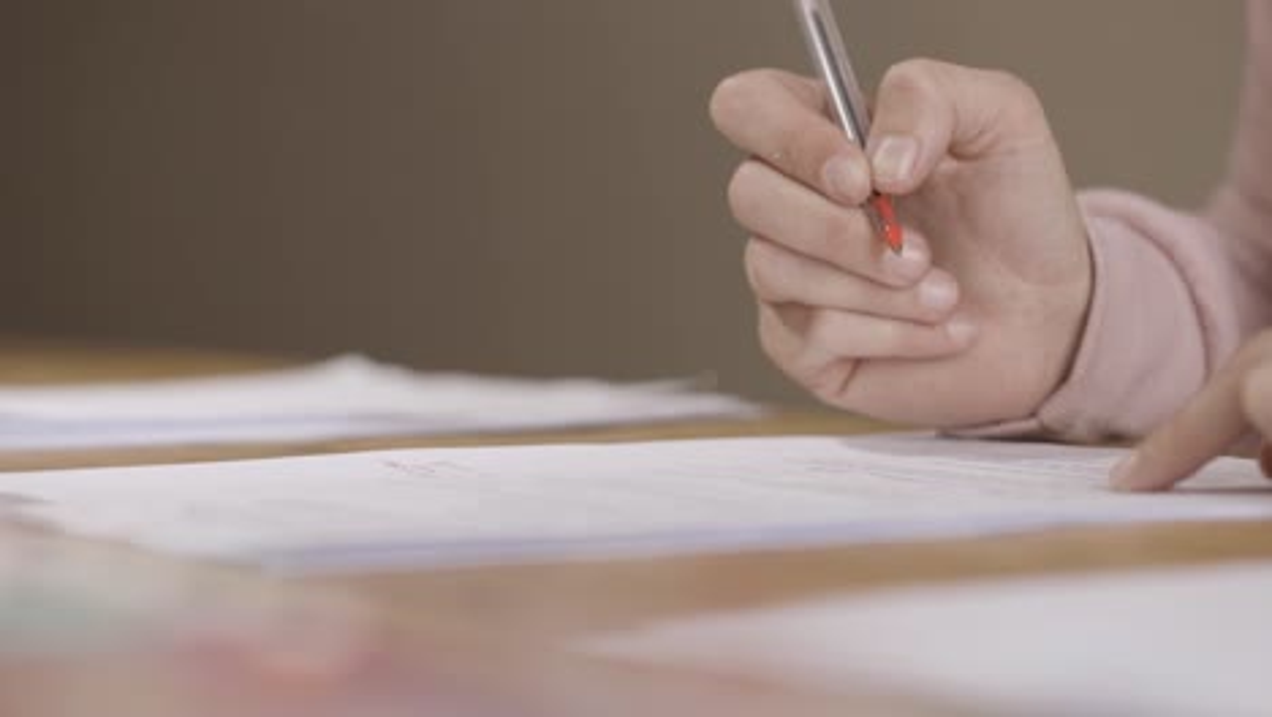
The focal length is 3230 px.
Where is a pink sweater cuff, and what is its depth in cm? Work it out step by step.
Position in the image: (1132, 327)
Endpoints: (1091, 441), (1172, 213)
Span in pixels = √((1172 − 1091)² + (441 − 213)²) = 242 px
Actual span ≈ 6.7 cm
Depth = focal length × actual span / span in pixels = 3230 × 6.7 / 242 = 89.4 cm
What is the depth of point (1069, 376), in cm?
86.5
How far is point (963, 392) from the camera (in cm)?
85.2
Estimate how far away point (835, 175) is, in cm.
79.6
